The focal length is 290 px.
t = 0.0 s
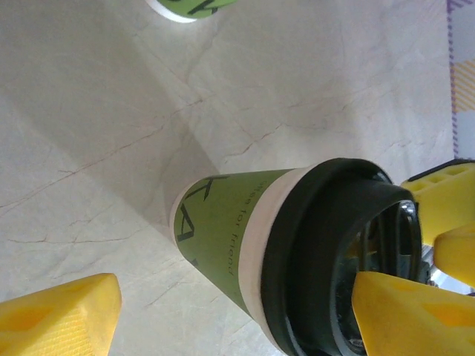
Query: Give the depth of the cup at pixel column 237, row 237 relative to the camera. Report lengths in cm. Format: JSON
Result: {"value_cm": 12.4}
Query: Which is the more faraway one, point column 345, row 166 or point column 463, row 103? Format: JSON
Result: {"value": "point column 463, row 103"}
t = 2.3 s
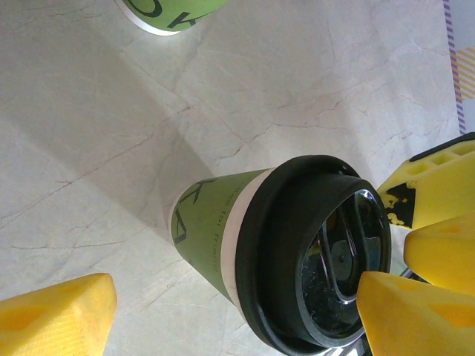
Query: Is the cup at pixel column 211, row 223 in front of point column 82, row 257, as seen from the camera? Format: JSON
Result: {"value": true}
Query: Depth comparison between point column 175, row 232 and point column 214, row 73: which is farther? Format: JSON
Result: {"value": "point column 214, row 73"}
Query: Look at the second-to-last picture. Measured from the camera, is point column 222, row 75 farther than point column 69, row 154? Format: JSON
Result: {"value": true}
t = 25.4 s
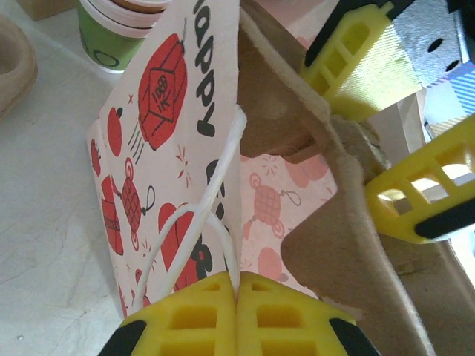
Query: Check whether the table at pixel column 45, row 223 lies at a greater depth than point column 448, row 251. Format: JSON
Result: {"value": true}
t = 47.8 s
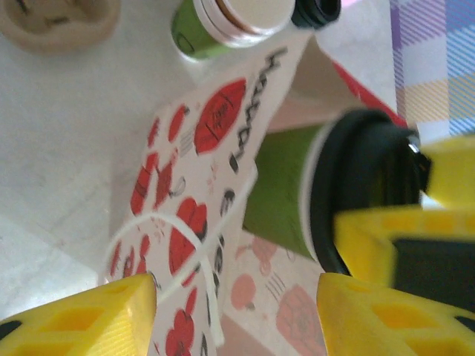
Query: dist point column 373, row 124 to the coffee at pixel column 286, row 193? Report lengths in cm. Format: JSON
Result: {"value_cm": 5.4}
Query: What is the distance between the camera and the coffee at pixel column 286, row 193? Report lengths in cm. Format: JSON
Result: {"value_cm": 14.0}
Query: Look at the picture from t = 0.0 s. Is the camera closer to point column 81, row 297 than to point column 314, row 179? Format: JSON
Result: {"value": true}
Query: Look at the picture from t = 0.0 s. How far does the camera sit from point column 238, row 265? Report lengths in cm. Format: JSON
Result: {"value_cm": 12.0}
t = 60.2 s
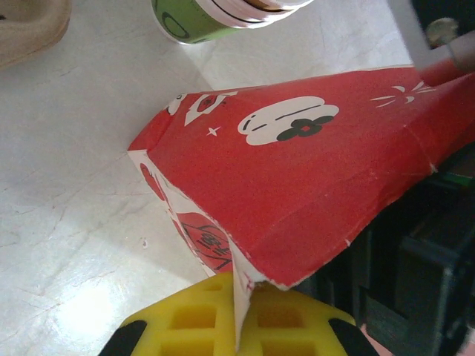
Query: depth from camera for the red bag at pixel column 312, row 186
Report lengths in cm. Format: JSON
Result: {"value_cm": 6.9}
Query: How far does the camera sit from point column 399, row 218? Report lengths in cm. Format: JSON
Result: {"value_cm": 6.7}
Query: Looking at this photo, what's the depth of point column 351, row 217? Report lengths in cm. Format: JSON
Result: {"value_cm": 6.2}
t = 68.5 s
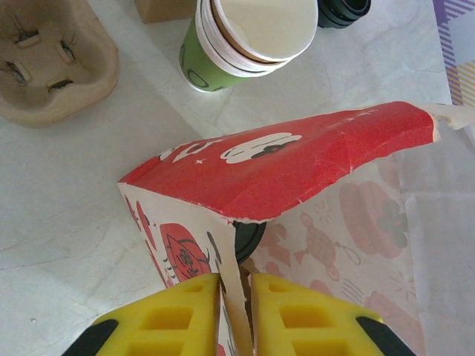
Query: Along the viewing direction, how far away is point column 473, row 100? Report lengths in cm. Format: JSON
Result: {"value_cm": 58.1}
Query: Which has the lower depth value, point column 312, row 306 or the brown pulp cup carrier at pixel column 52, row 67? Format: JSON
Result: {"value": "point column 312, row 306"}
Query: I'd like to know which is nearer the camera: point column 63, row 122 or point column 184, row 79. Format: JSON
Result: {"value": "point column 63, row 122"}
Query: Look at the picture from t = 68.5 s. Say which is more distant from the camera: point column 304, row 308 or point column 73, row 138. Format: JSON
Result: {"value": "point column 73, row 138"}
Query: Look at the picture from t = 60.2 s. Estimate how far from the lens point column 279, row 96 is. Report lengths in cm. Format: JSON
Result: {"value_cm": 12.4}
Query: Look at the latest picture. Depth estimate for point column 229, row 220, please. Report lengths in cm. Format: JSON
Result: {"value_cm": 7.2}
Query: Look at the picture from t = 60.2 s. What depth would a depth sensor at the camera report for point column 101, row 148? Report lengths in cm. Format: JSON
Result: {"value_cm": 25.6}
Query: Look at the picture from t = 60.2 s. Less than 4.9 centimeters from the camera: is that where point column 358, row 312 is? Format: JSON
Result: {"value": false}
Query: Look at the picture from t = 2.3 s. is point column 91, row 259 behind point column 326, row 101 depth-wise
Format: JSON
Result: {"value": false}
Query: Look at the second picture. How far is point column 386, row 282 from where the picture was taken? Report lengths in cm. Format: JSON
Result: {"value_cm": 8.0}
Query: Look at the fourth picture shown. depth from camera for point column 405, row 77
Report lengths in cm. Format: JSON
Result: {"value_cm": 67.6}
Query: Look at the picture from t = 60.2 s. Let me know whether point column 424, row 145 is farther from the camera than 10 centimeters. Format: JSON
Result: {"value": false}
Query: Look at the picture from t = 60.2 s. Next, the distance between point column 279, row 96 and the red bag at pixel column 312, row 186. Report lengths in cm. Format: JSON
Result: {"value_cm": 6.6}
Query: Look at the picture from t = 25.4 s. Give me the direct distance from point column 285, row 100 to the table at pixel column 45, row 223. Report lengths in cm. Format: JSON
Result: {"value_cm": 28.4}
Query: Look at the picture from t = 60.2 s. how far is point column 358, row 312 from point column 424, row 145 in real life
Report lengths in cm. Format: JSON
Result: {"value_cm": 5.0}
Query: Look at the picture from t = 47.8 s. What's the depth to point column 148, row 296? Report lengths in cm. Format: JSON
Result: {"value_cm": 8.7}
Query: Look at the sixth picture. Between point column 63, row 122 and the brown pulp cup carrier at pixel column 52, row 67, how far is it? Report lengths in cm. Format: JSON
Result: {"value_cm": 5.0}
